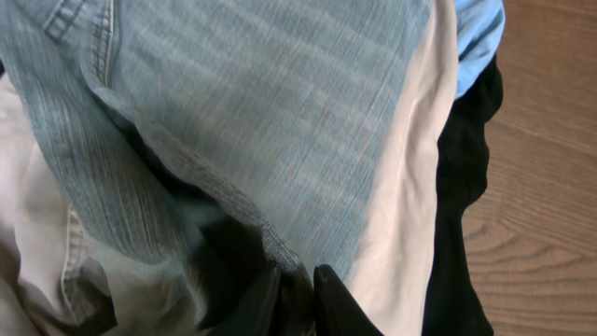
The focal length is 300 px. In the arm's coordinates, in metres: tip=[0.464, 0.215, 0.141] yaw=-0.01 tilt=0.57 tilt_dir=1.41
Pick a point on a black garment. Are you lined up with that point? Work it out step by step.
Black garment: pixel (454, 316)
Going straight down, the gripper lands at: (285, 243)
Error right in the picture ≈ 0.133 m
Error up in the picture ≈ -0.065 m
Picture right, in the arm's axes = (cos(yaw), sin(yaw)) = (cos(-0.01), sin(-0.01)) = (1.000, -0.010)
Picture up, in the arm's axes = (-sin(yaw), cos(yaw)) = (0.010, 1.000)
Move = error right · picture right + error up · picture up = 0.133 · (1.000, -0.010) + (-0.065) · (0.010, 1.000) = (0.132, -0.066) m
Target = tip + move = (0.464, 0.215) + (0.132, -0.066) = (0.596, 0.149) m
Length of the move = √(0.132² + (-0.066)²) = 0.148 m
Lined up (within 0.02 m)? 0.148 ≥ 0.02, so no
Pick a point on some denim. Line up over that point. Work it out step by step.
Denim: pixel (210, 105)
Going straight down, the gripper lands at: (285, 243)
Error right in the picture ≈ -0.044 m
Error up in the picture ≈ 0.078 m
Picture right, in the arm's axes = (cos(yaw), sin(yaw)) = (cos(-0.01), sin(-0.01)) = (1.000, -0.010)
Picture up, in the arm's axes = (-sin(yaw), cos(yaw)) = (0.010, 1.000)
Move = error right · picture right + error up · picture up = -0.044 · (1.000, -0.010) + 0.078 · (0.010, 1.000) = (-0.043, 0.078) m
Target = tip + move = (0.464, 0.215) + (-0.043, 0.078) = (0.421, 0.293) m
Length of the move = √((-0.043)² + 0.078²) = 0.089 m
Lined up before moving (within 0.02 m)? 0.089 ≥ 0.02, so no
